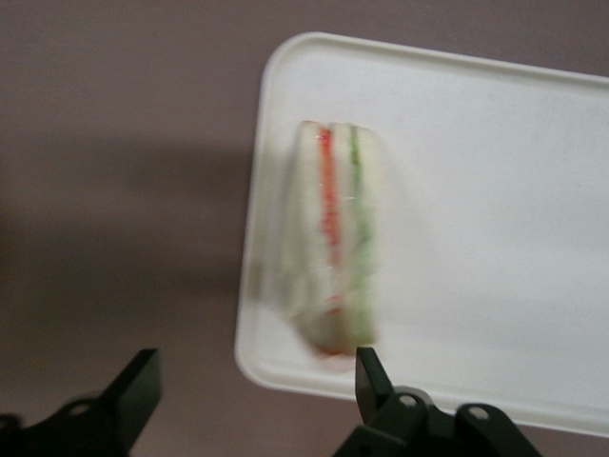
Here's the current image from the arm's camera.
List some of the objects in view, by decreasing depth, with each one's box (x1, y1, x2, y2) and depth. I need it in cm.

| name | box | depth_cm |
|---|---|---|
| white plastic tray | [236, 33, 609, 436] | 28.2 |
| wrapped sandwich | [280, 122, 380, 354] | 23.6 |

